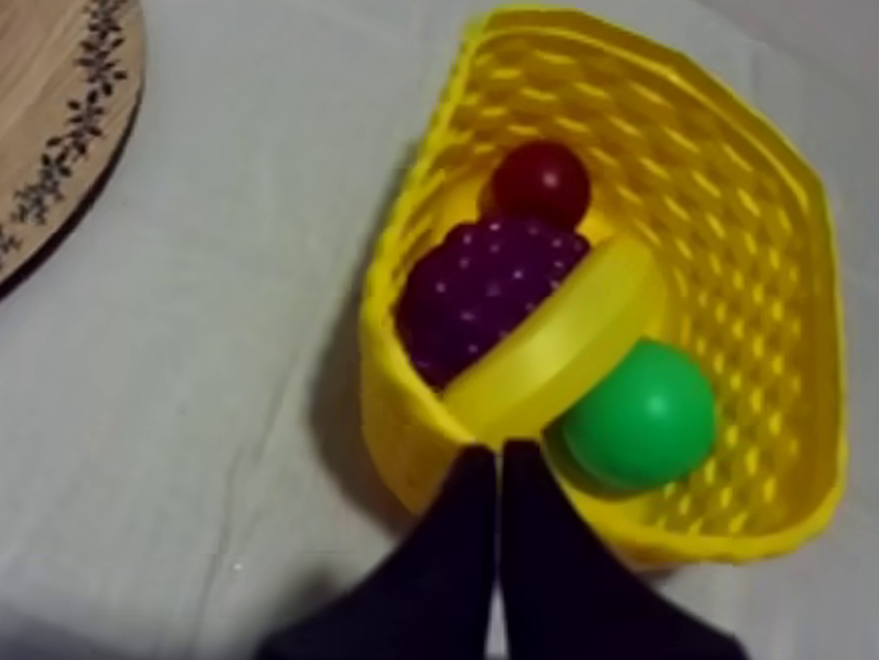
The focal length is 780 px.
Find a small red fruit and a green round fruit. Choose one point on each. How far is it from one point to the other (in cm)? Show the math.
Small red fruit: pixel (542, 187), depth ~ 35.3 cm
Green round fruit: pixel (641, 424), depth ~ 29.9 cm
Offset in the image plane ~ 10.6 cm
Depth offset = 35.3 - 29.9 = 5.4 cm
Straight-line distance = sqrt(offset in the image plane**2 + depth offset**2) = sqrt(10.6**2 + 5.4**2) = 11.9 cm
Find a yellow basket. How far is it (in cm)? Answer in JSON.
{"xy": [707, 185], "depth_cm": 37.6}
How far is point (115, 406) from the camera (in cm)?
26.0
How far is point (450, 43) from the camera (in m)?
0.438
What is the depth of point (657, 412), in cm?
29.9
